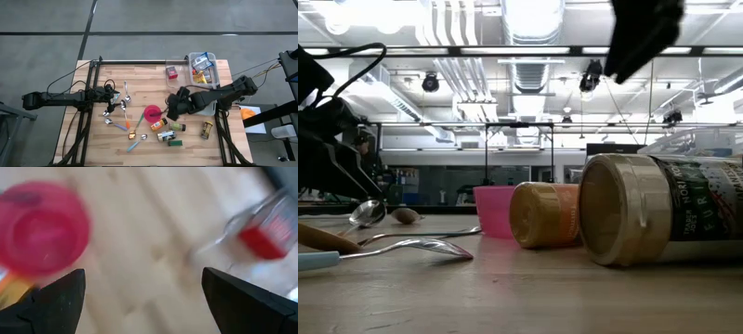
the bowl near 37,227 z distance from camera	26.5 centimeters.
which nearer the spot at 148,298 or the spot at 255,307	The spot at 255,307.
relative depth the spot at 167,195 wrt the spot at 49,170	5.3 centimeters.
